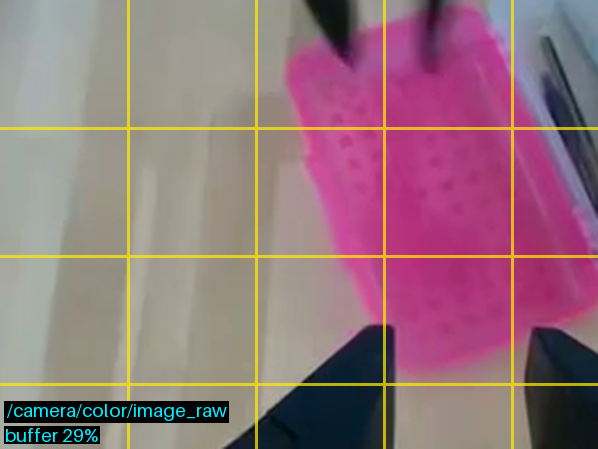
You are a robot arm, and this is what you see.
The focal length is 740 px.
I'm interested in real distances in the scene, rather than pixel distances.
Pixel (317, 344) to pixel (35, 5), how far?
Around 0.329 m.

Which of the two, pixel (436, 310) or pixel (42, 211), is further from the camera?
Pixel (42, 211).

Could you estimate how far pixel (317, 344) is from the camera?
Around 0.457 m.

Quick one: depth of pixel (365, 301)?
Around 0.454 m.

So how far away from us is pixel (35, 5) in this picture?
Around 0.571 m.

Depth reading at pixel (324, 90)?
Around 0.497 m.

